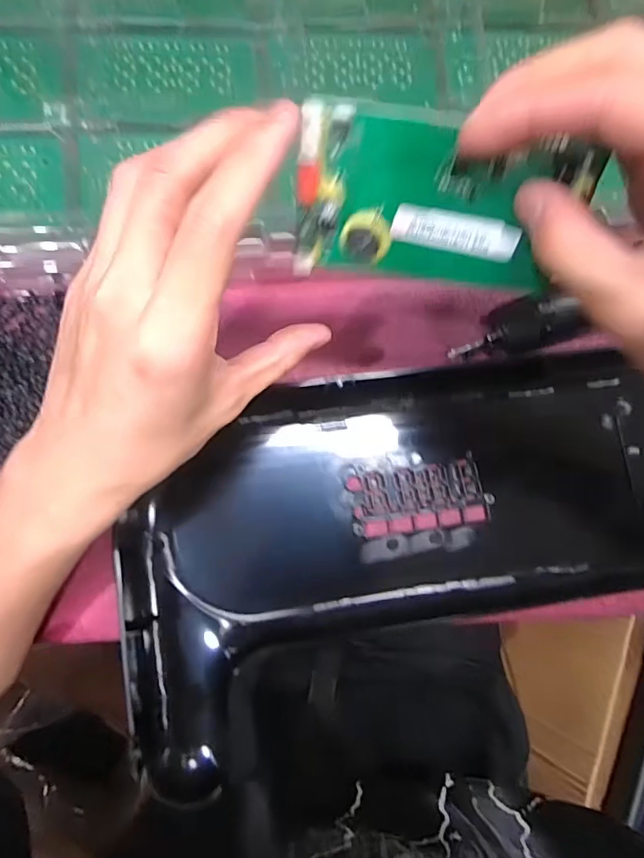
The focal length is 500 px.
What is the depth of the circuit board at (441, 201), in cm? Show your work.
Opposite edges: (295, 177), (592, 197)
True span: about 11.1 cm
Apparent span = sqrt((592 - 295)^2 + (197 - 177)^2) = 298 px
Depth = focal length * true span / apparent span = 500 * 11.1 / 298 = 18.6 cm
